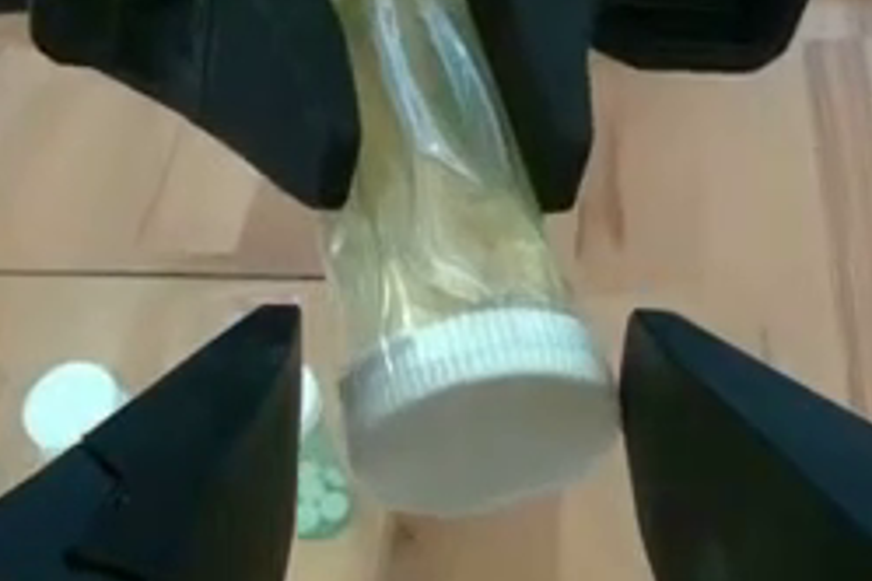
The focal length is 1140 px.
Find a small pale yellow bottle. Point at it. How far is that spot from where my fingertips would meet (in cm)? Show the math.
Where the fingertips would meet: pixel (469, 372), depth ≈ 11.0 cm
Small pale yellow bottle: pixel (474, 390), depth ≈ 9.9 cm
Forward = object depth - fingertip depth = 9.9 - 11.0 = -1.1 cm
Right of the fingertips ≈ 0.0 cm
Down from the fingertips ≈ 0.0 cm
Distance = sqrt(forward^2 + right^2 + down^2) = sqrt((-1.1)^2 + 0.0^2 + 0.0^2) = 1.1 cm
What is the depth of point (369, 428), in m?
0.102
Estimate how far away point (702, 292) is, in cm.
42.0
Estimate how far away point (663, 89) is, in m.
0.499
